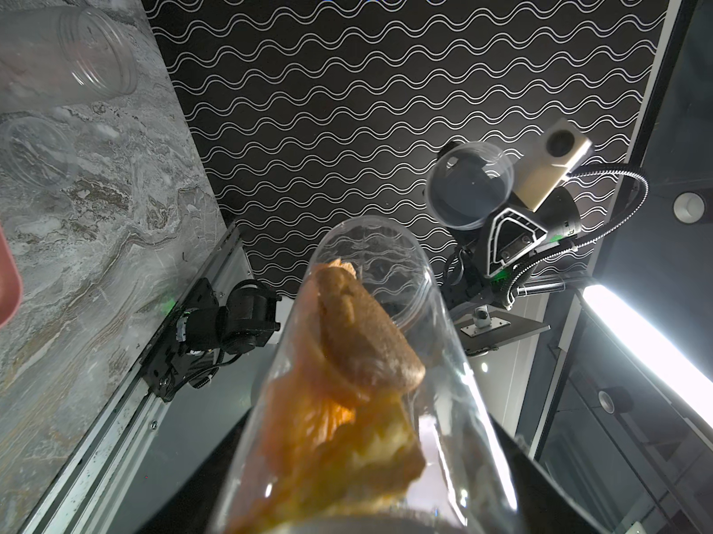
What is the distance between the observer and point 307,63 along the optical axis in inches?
22.09

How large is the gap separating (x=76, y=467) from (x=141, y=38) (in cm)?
54.6

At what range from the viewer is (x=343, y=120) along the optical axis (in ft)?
2.003

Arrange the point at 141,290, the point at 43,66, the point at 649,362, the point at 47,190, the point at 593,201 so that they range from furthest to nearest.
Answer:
1. the point at 593,201
2. the point at 649,362
3. the point at 141,290
4. the point at 47,190
5. the point at 43,66

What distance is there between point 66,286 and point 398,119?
1.874 ft

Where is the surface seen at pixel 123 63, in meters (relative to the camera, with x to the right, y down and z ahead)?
(-0.210, -0.173, 0.272)

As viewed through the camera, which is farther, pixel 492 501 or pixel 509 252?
pixel 509 252

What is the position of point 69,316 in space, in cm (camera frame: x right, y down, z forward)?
(-29.9, 4.8, 32.8)

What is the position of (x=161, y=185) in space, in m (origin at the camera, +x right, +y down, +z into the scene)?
(-0.311, -0.123, 0.488)

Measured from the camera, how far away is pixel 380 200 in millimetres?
694

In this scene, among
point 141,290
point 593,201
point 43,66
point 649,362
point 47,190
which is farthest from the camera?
point 593,201

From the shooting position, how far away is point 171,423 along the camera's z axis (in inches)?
18.22

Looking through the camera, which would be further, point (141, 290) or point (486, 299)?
point (141, 290)

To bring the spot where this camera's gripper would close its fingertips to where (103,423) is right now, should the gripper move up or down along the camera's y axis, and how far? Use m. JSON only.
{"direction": "down", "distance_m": 0.120}

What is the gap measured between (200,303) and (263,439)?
526 mm

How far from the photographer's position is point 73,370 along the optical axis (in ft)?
1.078

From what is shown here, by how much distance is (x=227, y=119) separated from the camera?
61.0cm

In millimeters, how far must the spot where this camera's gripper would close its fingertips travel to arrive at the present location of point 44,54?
351

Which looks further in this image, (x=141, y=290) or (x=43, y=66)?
(x=141, y=290)

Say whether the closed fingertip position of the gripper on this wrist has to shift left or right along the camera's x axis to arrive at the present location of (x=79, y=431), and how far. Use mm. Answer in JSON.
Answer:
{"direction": "left", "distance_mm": 291}

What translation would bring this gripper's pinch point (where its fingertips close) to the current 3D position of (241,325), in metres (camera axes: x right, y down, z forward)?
(-0.173, 0.034, 0.357)

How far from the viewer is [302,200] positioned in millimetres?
698

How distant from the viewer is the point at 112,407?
0.372m

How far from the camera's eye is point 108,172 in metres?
0.392

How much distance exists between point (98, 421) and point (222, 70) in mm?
556

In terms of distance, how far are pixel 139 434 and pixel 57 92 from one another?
36.9cm

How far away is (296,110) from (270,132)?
7.2cm
